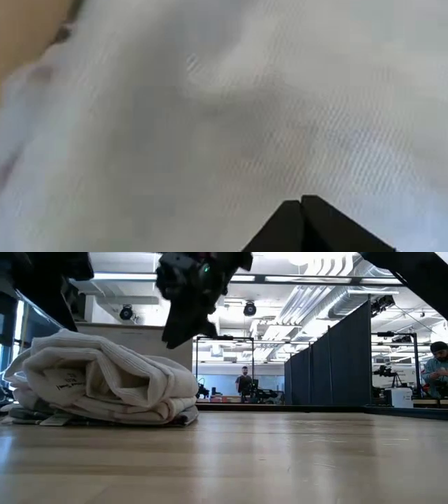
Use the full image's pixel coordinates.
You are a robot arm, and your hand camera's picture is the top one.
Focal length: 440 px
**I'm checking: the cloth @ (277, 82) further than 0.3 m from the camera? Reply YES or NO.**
NO

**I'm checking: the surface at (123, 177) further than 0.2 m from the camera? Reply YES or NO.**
NO

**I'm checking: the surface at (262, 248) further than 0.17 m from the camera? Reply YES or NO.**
NO

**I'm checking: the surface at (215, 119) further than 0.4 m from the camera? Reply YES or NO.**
NO

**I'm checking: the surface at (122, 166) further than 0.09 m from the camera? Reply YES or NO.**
YES

